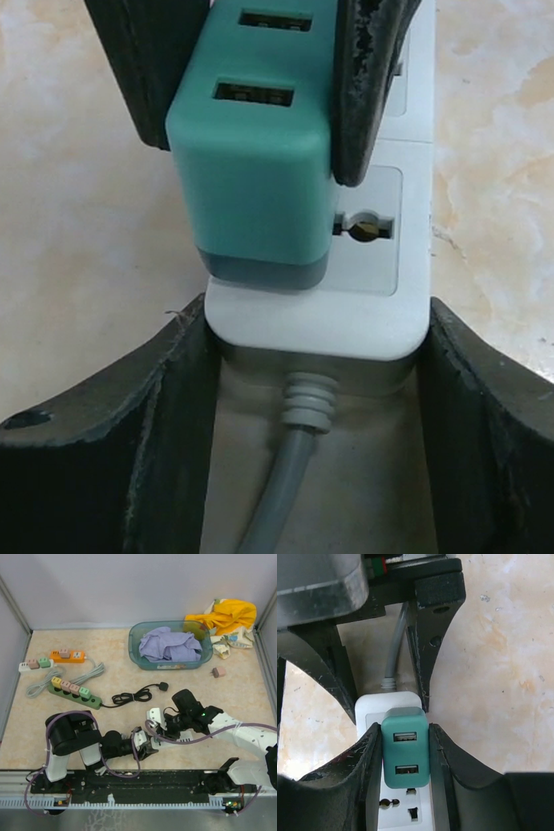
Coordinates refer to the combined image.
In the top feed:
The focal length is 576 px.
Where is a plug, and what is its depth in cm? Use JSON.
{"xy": [257, 170], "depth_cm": 8.7}
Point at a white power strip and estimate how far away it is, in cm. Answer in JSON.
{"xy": [373, 301], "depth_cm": 12.2}
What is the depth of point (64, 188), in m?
0.174
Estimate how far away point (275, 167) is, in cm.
8.6
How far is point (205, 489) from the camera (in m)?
0.121
